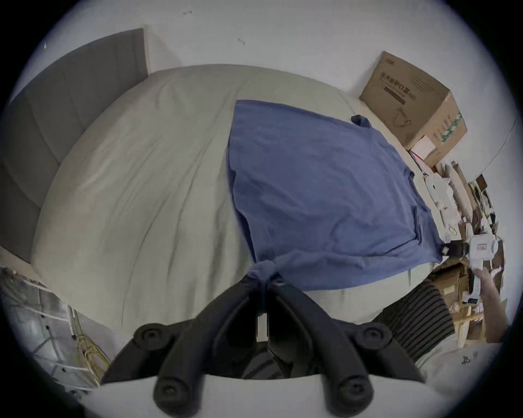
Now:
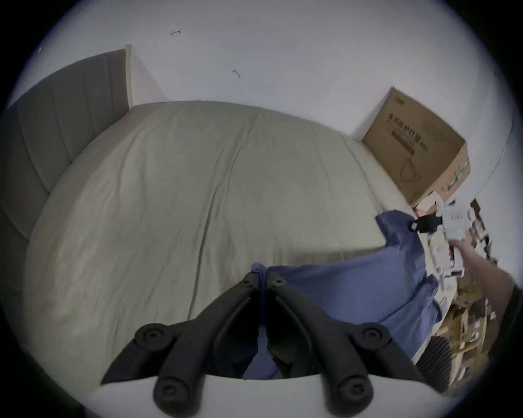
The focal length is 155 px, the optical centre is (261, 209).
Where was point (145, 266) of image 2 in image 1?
[179, 130]
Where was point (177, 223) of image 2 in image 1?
[204, 112]
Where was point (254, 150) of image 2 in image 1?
[258, 86]
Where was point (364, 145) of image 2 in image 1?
[360, 100]
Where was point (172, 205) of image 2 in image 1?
[200, 107]
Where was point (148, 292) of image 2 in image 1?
[179, 141]
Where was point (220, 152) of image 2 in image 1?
[233, 87]
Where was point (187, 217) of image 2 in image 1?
[211, 110]
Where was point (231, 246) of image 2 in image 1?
[241, 121]
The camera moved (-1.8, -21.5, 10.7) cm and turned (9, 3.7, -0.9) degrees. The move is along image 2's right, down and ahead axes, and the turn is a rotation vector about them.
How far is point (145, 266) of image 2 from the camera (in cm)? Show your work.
In image 1: (179, 130)
Lens distortion: too large to triangulate
Depth by eye ≈ 18.1 cm
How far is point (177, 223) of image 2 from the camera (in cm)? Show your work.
In image 1: (204, 112)
Lens distortion: too large to triangulate
Depth by eye ≈ 23.8 cm
